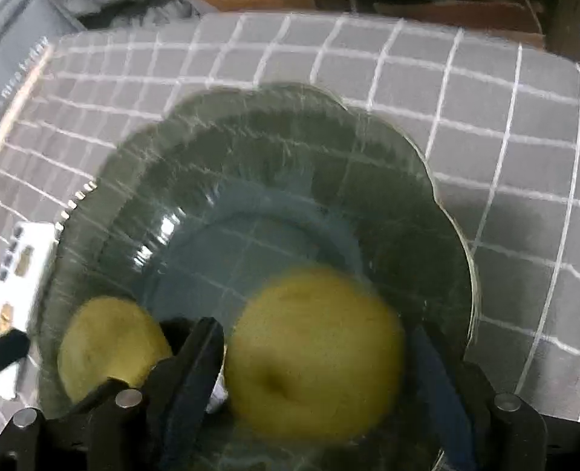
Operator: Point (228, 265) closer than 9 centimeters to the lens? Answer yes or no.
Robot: no
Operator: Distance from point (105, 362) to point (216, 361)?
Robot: approximately 9.3 centimeters
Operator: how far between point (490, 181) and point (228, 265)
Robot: approximately 14.9 centimeters
